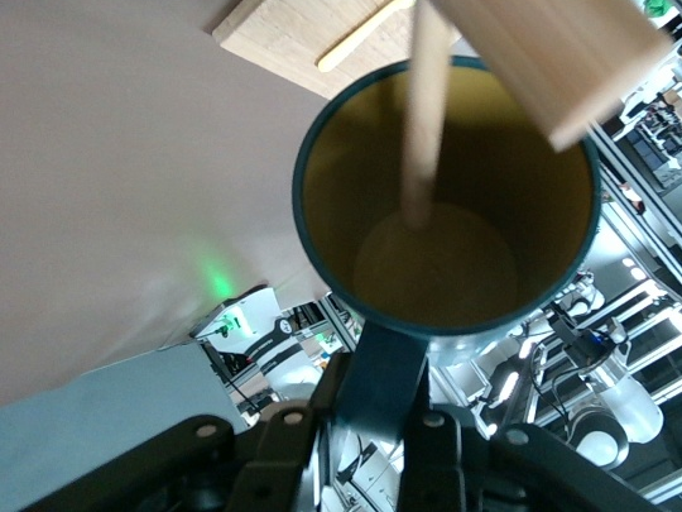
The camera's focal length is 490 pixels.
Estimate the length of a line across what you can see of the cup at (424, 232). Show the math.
True span: about 7.4 cm
Edge pixels: (320, 115), (510, 329)
Apparent span = sqrt((510 - 320)^2 + (329 - 115)^2) = 286 px
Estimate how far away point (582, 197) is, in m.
0.127
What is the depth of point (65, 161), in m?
0.440
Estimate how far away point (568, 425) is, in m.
1.001
